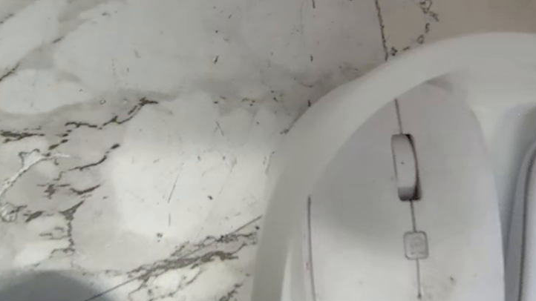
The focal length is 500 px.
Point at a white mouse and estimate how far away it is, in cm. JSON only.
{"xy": [402, 213], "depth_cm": 13.6}
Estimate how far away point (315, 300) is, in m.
0.13
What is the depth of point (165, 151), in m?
0.15
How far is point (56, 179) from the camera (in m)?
0.15
